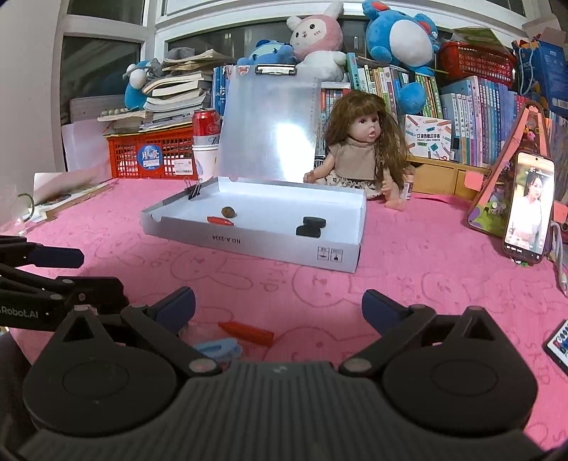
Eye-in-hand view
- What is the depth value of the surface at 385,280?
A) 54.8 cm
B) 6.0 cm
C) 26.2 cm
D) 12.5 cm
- C)
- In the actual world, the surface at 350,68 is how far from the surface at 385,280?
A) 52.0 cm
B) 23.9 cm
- A)
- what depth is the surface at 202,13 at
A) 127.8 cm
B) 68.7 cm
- B)
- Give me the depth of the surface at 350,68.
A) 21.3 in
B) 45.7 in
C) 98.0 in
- A)
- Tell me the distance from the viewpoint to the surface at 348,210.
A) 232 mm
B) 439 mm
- B)
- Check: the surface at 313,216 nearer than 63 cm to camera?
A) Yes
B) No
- A)
